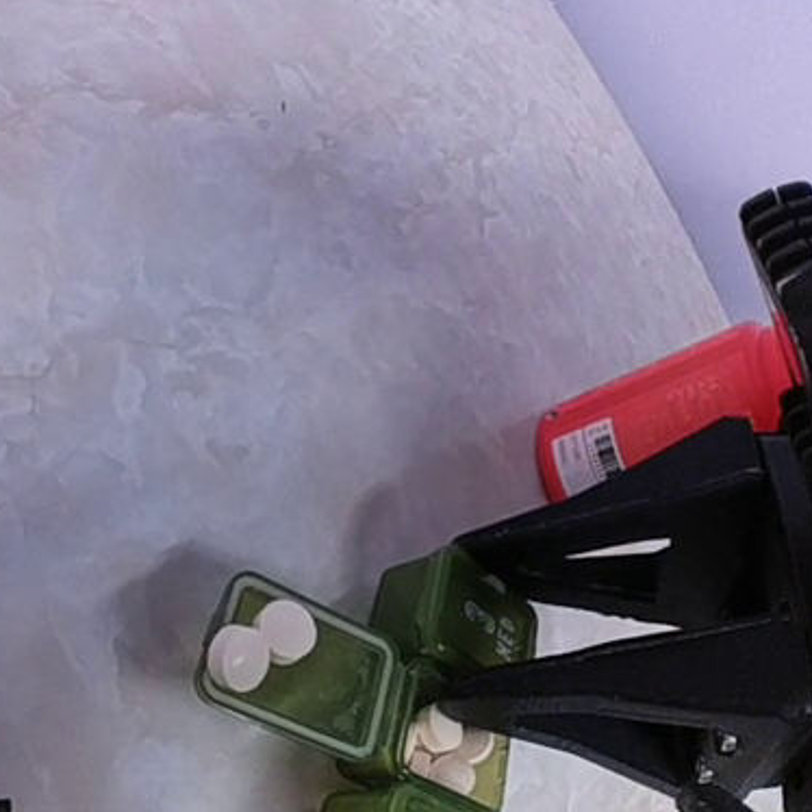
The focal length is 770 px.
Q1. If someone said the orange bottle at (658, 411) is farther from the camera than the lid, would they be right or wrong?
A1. Right

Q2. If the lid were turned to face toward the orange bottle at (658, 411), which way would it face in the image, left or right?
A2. Right

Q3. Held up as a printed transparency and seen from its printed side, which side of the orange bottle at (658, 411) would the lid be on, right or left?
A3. Left

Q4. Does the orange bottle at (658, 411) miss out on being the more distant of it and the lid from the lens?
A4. No

